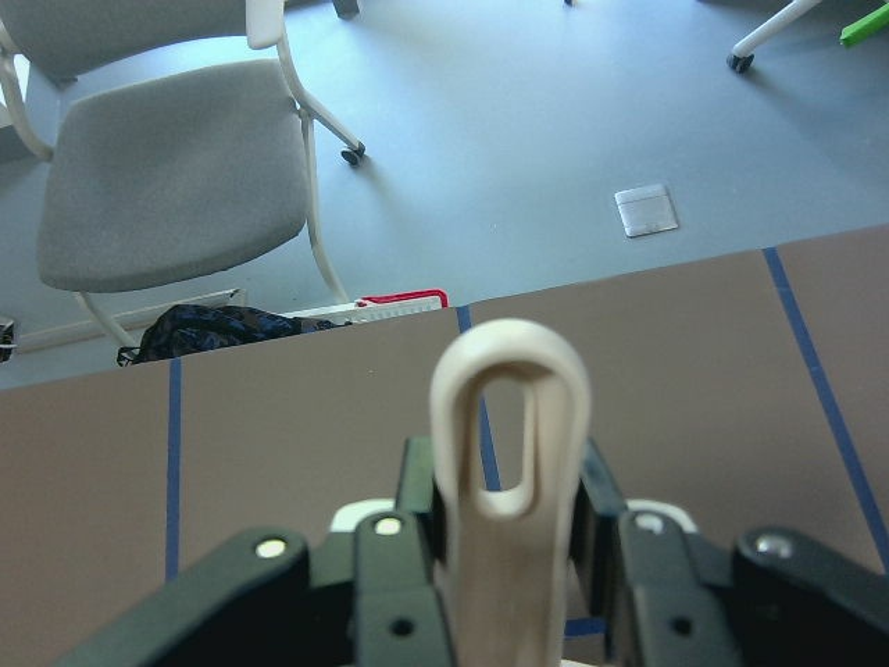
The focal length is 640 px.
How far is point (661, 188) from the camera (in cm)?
142.6
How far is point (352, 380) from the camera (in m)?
0.506
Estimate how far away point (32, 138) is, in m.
1.086
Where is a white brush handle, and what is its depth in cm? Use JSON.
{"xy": [507, 535], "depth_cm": 14.3}
